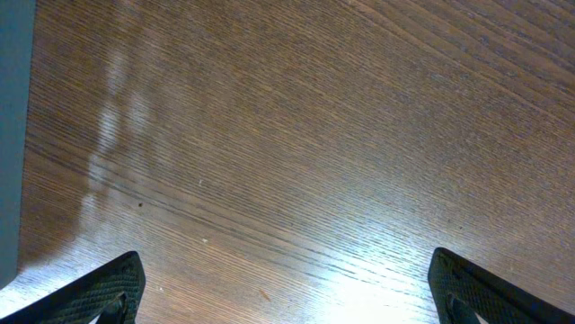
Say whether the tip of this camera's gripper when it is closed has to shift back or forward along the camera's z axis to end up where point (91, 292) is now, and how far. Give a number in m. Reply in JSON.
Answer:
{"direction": "back", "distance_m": 0.024}

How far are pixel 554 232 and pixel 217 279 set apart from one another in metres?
0.242

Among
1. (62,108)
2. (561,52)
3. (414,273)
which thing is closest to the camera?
(561,52)

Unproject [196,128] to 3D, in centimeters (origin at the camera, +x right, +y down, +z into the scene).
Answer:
(-5.9, -2.2, 18.7)

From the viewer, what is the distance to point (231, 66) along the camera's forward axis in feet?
0.567

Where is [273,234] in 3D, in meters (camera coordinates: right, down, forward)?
(-0.011, 0.051, 0.210)

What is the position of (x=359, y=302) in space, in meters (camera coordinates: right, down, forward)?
(0.056, 0.109, 0.226)

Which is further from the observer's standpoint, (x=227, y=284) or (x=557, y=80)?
(x=227, y=284)

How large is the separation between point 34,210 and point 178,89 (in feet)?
0.494

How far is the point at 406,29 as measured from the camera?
160mm

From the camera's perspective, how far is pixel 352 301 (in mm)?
226

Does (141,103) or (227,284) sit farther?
(227,284)

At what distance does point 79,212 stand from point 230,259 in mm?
117

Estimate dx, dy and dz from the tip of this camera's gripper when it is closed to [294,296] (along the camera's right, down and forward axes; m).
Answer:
(0.006, 0.071, 0.133)

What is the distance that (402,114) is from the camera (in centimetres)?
17.6

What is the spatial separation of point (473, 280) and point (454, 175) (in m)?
0.130

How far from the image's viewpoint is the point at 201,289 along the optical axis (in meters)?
0.231

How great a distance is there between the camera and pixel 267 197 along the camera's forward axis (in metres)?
0.201

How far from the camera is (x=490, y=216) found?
0.640 ft

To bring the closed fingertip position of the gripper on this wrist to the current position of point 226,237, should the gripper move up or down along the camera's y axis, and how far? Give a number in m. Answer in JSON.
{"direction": "down", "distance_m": 0.021}

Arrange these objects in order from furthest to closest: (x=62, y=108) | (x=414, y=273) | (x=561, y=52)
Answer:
(x=414, y=273)
(x=62, y=108)
(x=561, y=52)

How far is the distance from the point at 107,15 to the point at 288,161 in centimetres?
13.7

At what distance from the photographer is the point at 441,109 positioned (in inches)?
6.84

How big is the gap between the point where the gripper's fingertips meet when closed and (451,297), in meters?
0.050

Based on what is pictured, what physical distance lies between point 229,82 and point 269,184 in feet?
0.229

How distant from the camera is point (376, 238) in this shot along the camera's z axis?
20.6 cm
